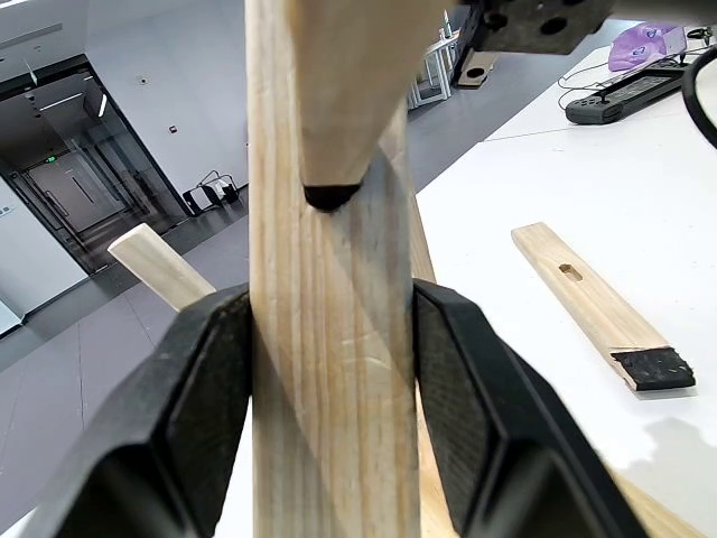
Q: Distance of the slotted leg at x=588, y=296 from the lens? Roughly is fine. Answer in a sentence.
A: Seen from the camera, the slotted leg at x=588, y=296 lies at a depth of 32 cm.
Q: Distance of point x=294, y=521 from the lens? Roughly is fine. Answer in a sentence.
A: Seen from the camera, point x=294, y=521 lies at a depth of 8 cm.
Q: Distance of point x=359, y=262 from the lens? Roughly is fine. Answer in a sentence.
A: Seen from the camera, point x=359, y=262 lies at a depth of 8 cm.
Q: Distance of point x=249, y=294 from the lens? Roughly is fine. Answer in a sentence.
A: Seen from the camera, point x=249, y=294 lies at a depth of 9 cm.
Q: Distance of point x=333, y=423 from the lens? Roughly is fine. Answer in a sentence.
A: Seen from the camera, point x=333, y=423 lies at a depth of 8 cm.
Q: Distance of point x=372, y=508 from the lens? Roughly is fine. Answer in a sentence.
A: Seen from the camera, point x=372, y=508 lies at a depth of 8 cm.
